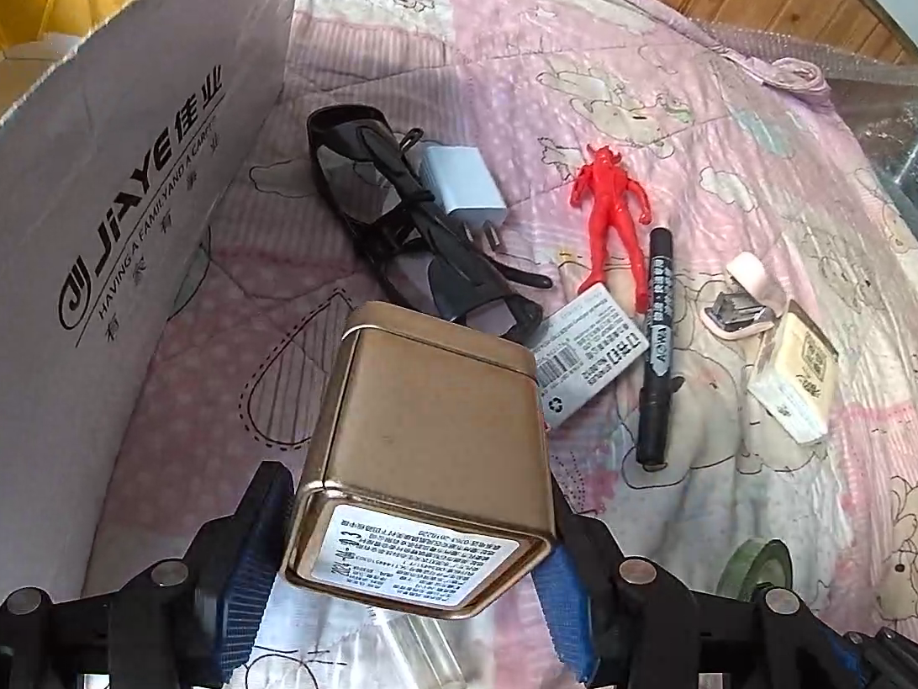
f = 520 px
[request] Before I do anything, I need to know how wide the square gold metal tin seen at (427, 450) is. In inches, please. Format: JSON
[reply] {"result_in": 1.8}
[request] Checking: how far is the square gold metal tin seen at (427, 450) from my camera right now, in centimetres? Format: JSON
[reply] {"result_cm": 9.0}
